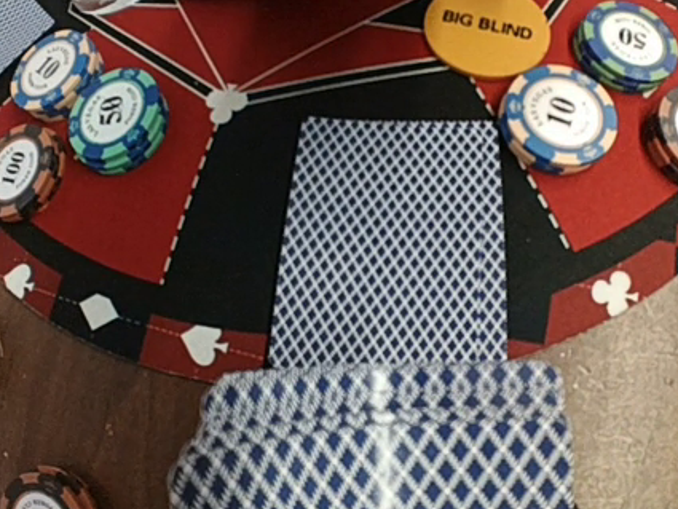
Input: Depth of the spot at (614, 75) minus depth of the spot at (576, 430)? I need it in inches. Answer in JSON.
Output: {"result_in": 0.9}
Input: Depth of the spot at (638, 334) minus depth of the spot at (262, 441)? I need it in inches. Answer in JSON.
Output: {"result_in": 3.5}
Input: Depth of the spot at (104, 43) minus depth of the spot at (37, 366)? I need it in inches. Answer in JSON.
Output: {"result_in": 1.4}
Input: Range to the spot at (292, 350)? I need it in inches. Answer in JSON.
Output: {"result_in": 6.3}
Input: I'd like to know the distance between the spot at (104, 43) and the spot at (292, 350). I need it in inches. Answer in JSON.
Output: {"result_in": 6.3}
